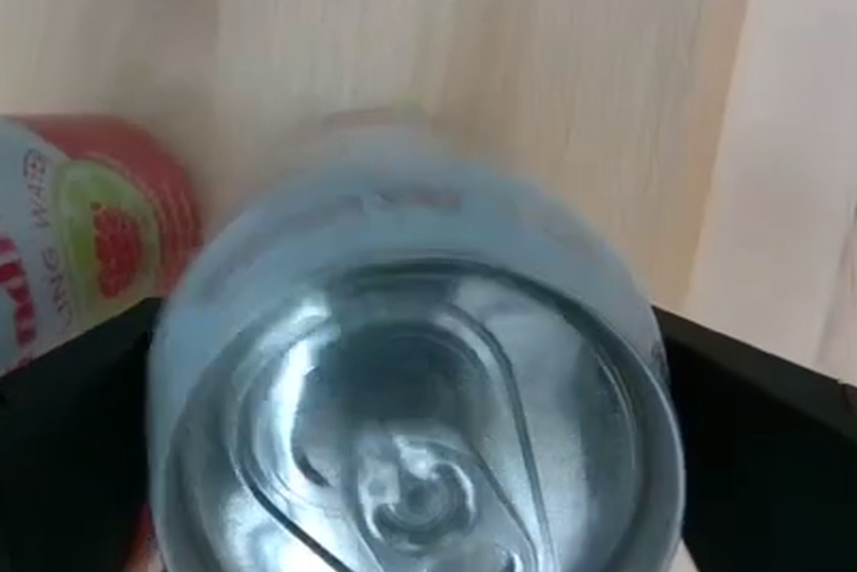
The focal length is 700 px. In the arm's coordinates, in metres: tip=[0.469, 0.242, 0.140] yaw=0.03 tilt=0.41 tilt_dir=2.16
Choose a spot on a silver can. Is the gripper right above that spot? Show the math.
Silver can: at (412, 420)
Going straight down, the gripper lands at: (394, 331)
Error right in the picture ≈ 0.007 m
Error up in the picture ≈ -0.003 m
Picture right, in the arm's axes = (cos(yaw), sin(yaw)) = (cos(0.03), sin(0.03)) = (1.000, 0.030)
Picture up, in the arm's axes = (-sin(yaw), cos(yaw)) = (-0.030, 1.000)
Move = error right × picture right + error up × picture up = 0.007 × (1.000, 0.030) + (-0.003) × (-0.030, 1.000) = (0.007, -0.003) m
Target = tip + move = (0.469, 0.242) + (0.007, -0.003) = (0.476, 0.239) m
Length of the move = √(0.007² + (-0.003)²) = 0.008 m
Lined up (within 0.02 m)? 0.008 < 0.02, so yes
